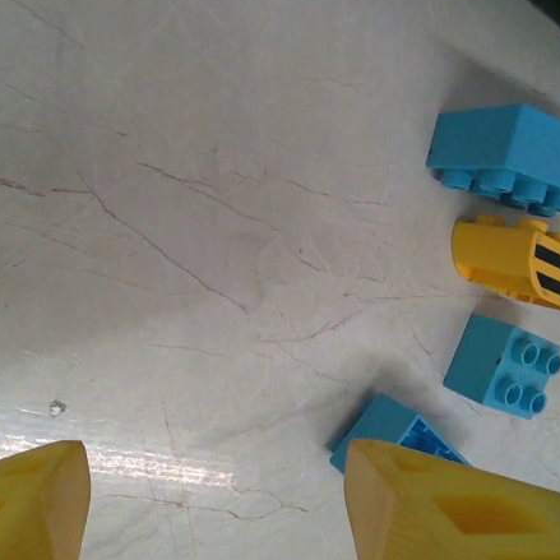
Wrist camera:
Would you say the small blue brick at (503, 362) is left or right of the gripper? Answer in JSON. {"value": "right"}
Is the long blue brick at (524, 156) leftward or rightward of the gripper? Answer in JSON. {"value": "right"}
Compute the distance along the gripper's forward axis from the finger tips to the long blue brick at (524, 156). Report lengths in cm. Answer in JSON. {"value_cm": 8.2}
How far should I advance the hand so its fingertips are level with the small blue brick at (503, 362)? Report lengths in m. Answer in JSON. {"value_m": 0.082}
